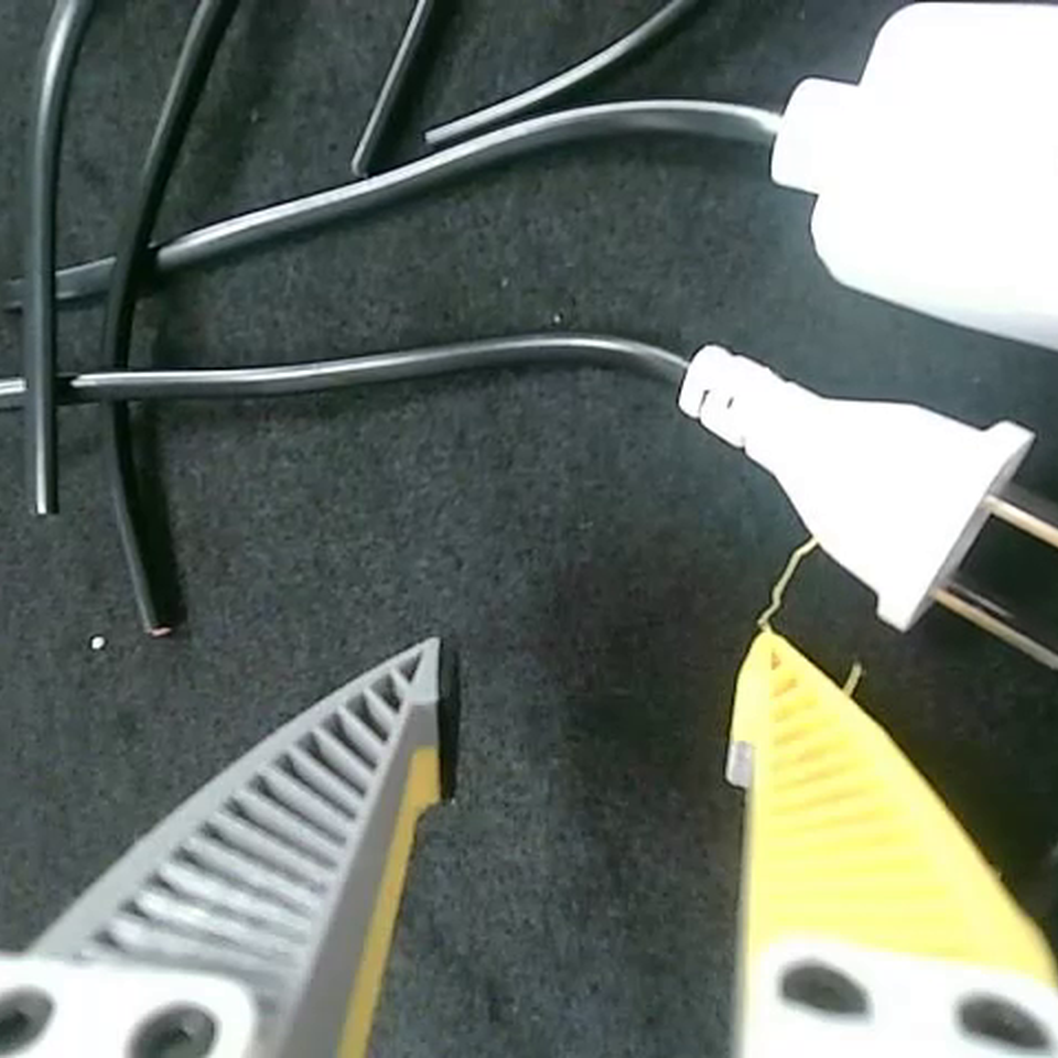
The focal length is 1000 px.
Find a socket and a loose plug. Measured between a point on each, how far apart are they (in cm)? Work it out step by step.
Socket: at (1019, 166), depth ≈ 10.3 cm
Loose plug: at (873, 468), depth ≈ 11.1 cm
Gap across the image ≈ 3.3 cm
Depth gap = 11.1 − 10.3 = 0.8 cm
Straight-line distance = √(gap across the image² + depth gap²) = √(3.3² + 0.8²) = 3.4 cm
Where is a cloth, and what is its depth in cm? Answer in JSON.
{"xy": [481, 508], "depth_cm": 14.2}
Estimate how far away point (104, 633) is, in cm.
16.4
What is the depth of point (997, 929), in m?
0.080
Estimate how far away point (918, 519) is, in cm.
10.9
